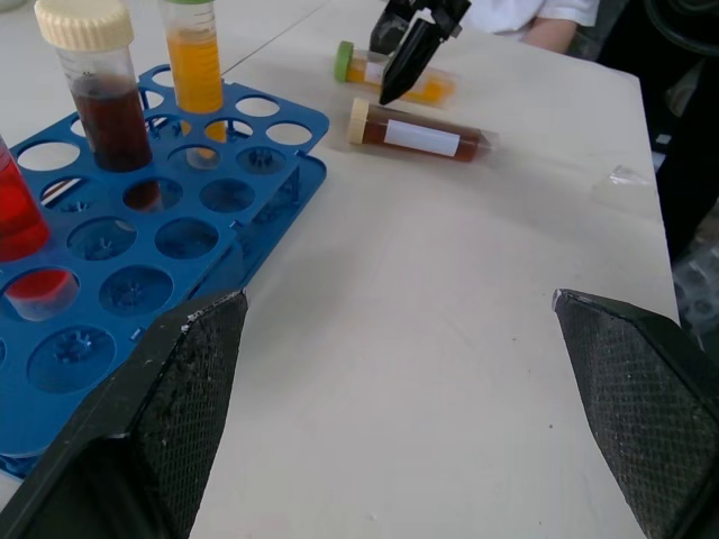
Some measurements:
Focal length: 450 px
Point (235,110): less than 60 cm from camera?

yes

